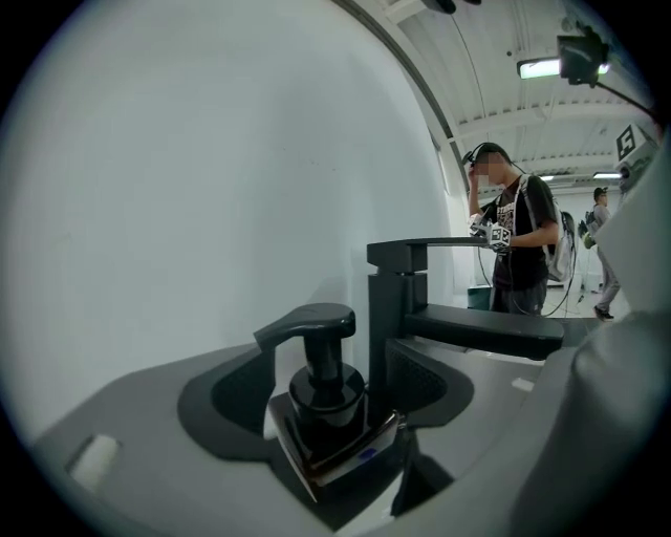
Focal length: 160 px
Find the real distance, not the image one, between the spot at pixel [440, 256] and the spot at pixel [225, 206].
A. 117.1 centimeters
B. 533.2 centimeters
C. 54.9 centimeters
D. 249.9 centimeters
C
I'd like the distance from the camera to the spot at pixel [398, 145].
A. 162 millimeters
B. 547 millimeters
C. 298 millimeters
C
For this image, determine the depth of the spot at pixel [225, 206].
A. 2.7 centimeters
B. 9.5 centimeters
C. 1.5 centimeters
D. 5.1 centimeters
B
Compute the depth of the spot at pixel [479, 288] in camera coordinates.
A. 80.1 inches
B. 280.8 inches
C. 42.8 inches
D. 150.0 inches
C
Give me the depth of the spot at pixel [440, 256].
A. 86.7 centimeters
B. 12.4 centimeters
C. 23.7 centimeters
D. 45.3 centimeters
D
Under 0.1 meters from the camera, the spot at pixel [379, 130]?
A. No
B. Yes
A
